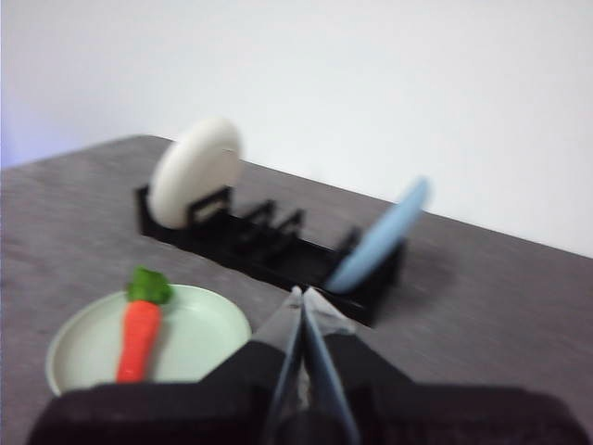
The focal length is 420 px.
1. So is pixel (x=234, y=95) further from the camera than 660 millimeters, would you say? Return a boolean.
true
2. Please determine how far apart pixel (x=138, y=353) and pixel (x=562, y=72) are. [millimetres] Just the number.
717
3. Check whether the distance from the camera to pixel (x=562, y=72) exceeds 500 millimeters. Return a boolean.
true
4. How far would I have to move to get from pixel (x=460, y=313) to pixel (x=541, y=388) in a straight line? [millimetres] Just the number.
130
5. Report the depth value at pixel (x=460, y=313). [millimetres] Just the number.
566
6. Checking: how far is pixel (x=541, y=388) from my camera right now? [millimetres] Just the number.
461
